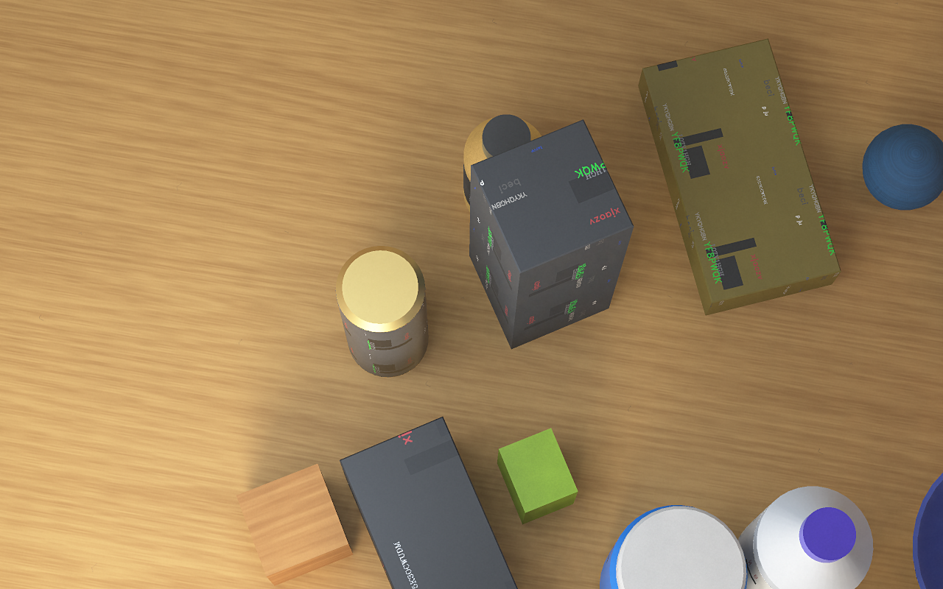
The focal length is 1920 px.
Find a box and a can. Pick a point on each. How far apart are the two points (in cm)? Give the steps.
Box: pixel (737, 177), depth ≈ 125.5 cm
Can: pixel (384, 310), depth ≈ 112.7 cm
Gap in the image plane ≈ 24.2 cm
Depth gap = 125.5 - 112.7 = 12.8 cm
Straight-line distance = sqrt(gap in the image plane^2 + depth gap^2) = sqrt(24.2^2 + 12.8^2) = 27.4 cm
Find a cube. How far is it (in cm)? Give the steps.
Position in the image: (294, 525)
Opposite edges: (276, 479), (312, 570)
Size in pixels = sqrt((312 - 276)^2 + (570 - 479)^2) = 98 px
Physical size ≈ 6.3 cm
Distance from the camera = focal length * physical size / size in pixels = 1920 * 6.3 / 98 = 123.4 cm
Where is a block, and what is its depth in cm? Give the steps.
Position in the image: (536, 475)
Opposite edges: (522, 440), (552, 512)
Size in pixels = sqrt((552 - 522)^2 + (512 - 440)^2) = 78 px
Physical size ≈ 5.1 cm
Distance from the camera = focal length * physical size / size in pixels = 1920 * 5.1 / 78 = 125.5 cm
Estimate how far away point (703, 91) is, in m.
1.27
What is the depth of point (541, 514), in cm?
121.8
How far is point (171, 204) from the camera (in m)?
1.28
